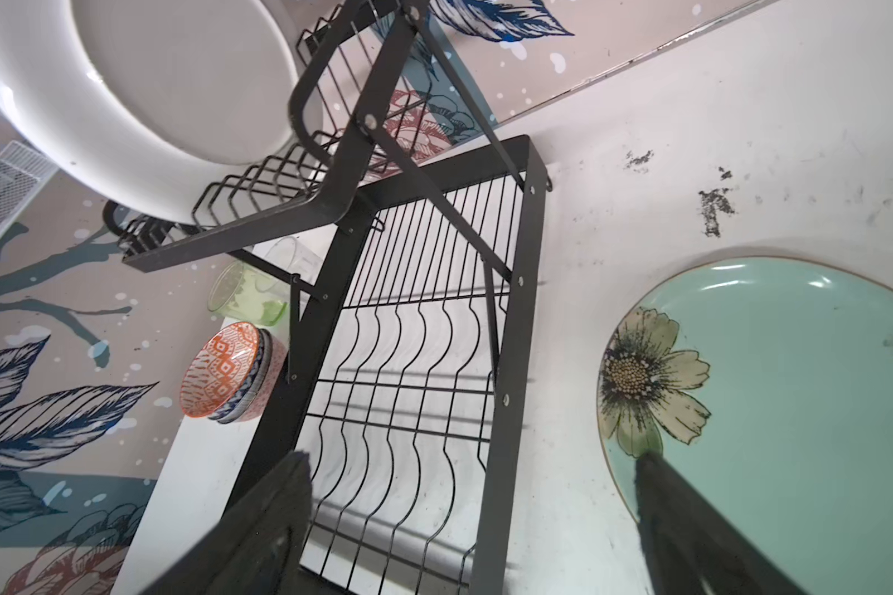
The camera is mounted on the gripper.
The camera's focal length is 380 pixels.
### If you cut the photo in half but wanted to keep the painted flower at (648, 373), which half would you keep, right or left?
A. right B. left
A

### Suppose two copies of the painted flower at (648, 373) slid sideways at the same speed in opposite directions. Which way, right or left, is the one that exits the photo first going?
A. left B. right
B

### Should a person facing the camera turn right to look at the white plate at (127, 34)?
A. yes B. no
A

